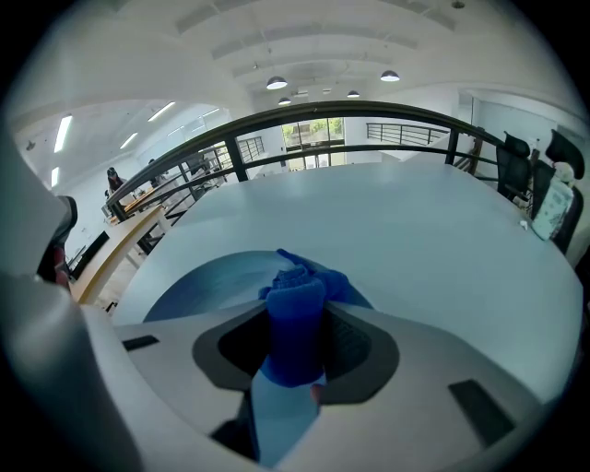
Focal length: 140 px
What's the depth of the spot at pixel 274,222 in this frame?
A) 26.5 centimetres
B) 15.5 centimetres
A)
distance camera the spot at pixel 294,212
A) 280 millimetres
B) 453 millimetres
A)
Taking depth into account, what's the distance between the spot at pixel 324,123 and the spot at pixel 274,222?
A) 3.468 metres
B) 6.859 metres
B)
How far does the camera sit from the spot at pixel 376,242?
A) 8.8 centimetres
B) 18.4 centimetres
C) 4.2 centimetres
B)
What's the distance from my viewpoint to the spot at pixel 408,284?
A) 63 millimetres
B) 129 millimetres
B)
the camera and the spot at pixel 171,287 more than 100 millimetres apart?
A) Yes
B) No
A)
